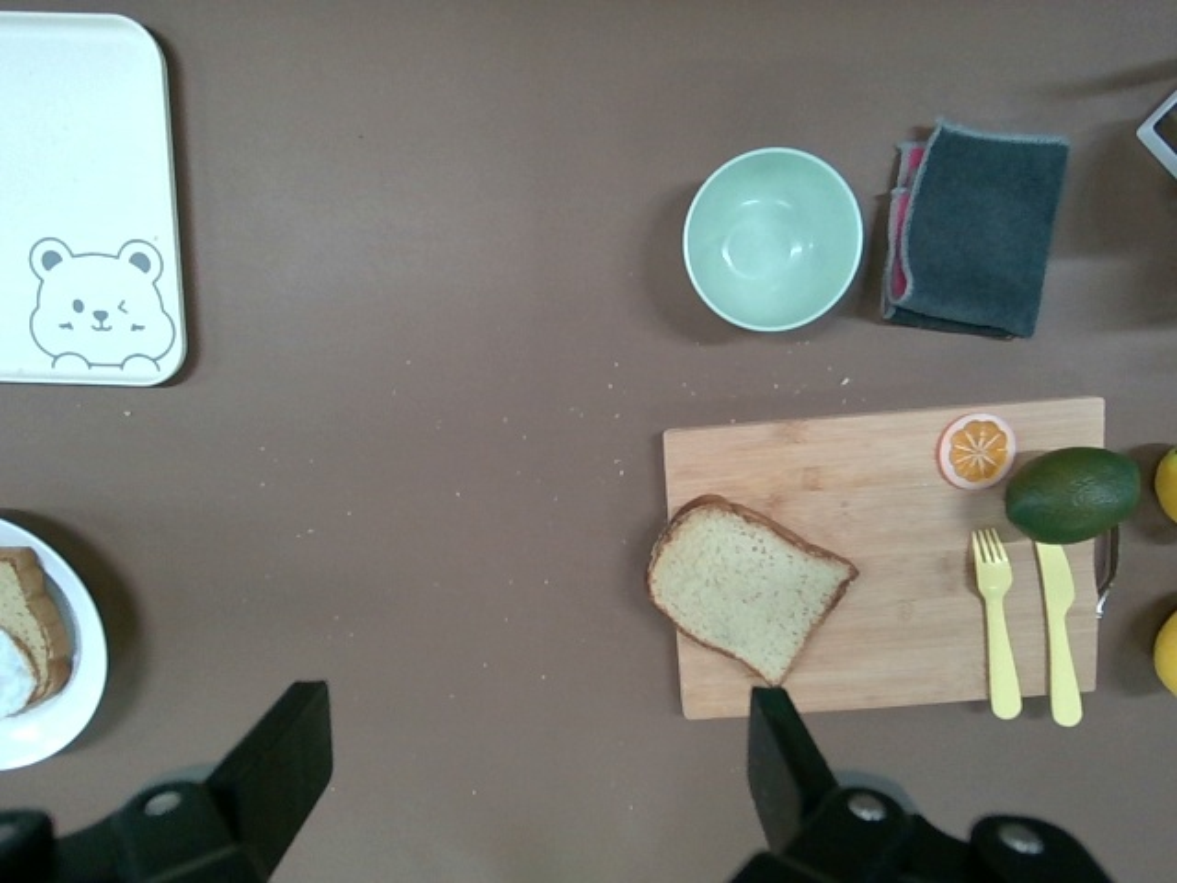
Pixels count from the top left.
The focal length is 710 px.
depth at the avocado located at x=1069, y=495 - 19 in.
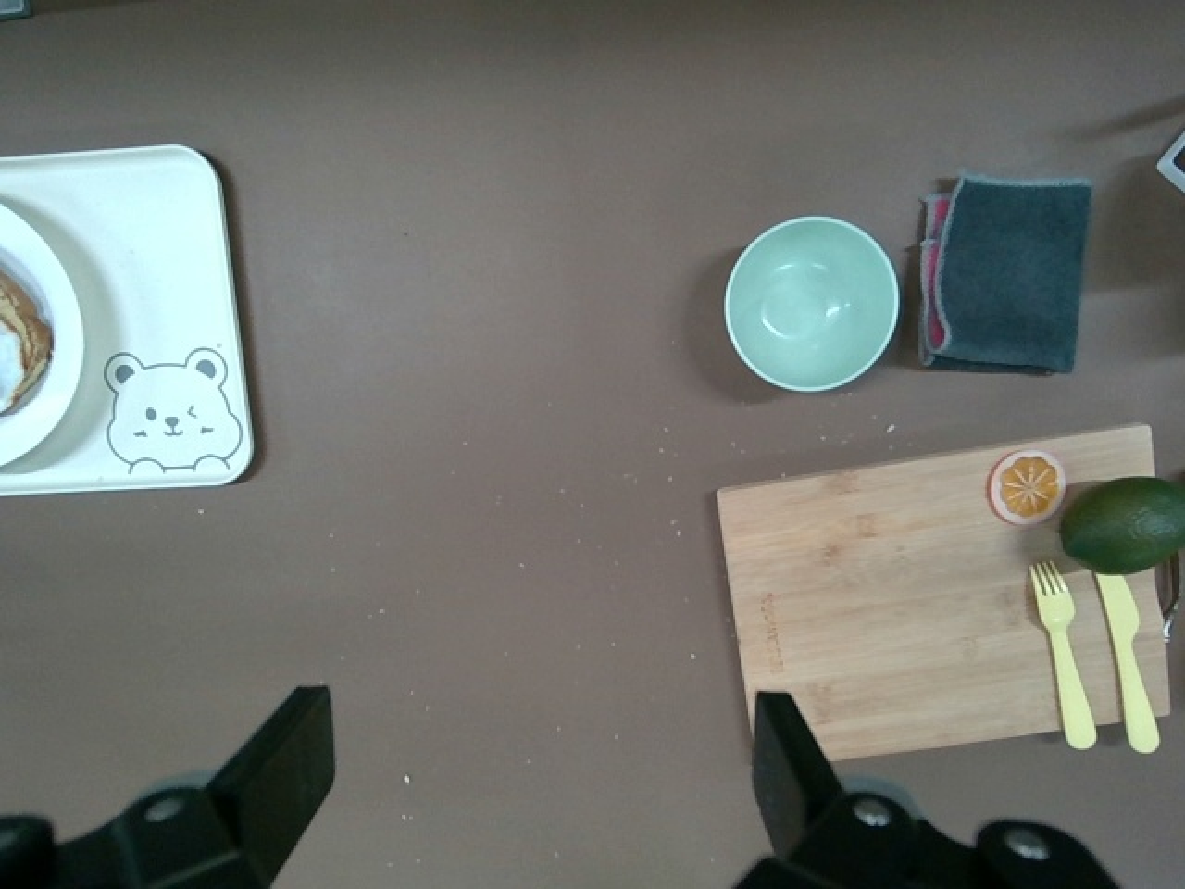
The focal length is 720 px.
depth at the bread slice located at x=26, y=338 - 22 in.
